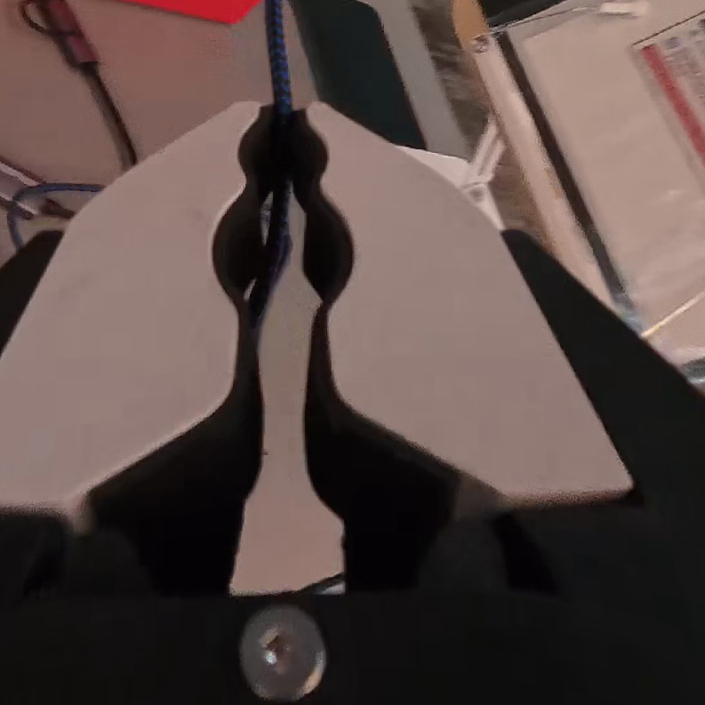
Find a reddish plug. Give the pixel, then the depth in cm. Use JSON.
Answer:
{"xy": [68, 35], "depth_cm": 36.8}

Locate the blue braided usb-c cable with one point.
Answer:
[278, 30]

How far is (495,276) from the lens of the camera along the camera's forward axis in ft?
0.297

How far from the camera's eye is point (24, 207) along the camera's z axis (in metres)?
0.331

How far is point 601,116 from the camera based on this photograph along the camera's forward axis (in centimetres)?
40.1

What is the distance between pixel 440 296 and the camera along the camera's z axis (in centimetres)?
8.8

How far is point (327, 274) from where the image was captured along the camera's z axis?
10.1cm

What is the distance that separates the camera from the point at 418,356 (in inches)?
3.20

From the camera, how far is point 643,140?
0.393 meters
